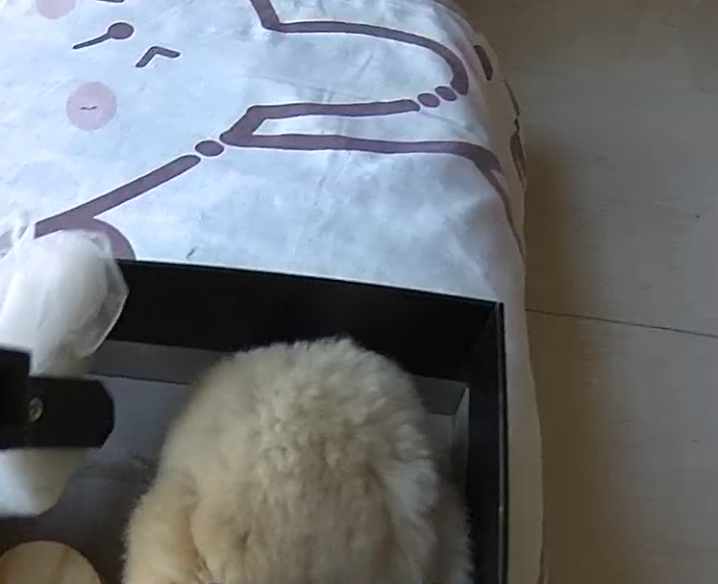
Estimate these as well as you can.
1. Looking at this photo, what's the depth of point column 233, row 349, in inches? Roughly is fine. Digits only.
10
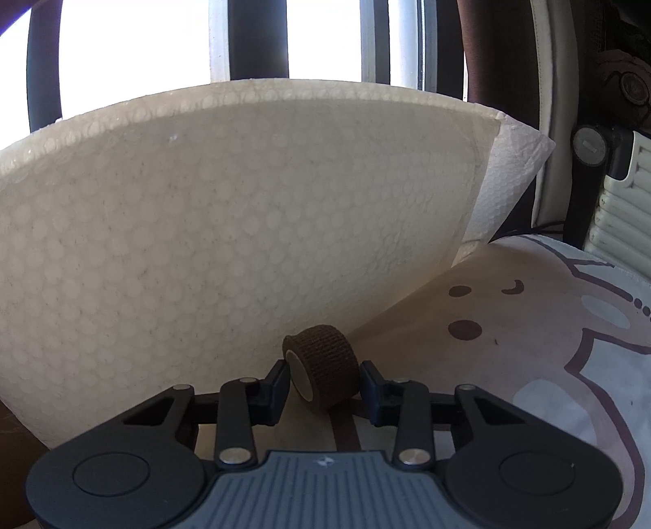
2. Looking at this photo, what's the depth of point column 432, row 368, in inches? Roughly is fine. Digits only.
7
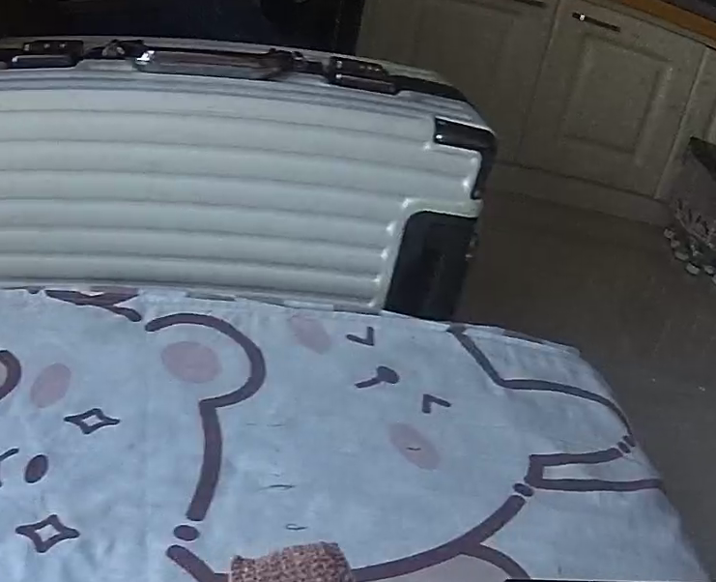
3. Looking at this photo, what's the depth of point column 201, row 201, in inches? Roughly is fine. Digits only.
23
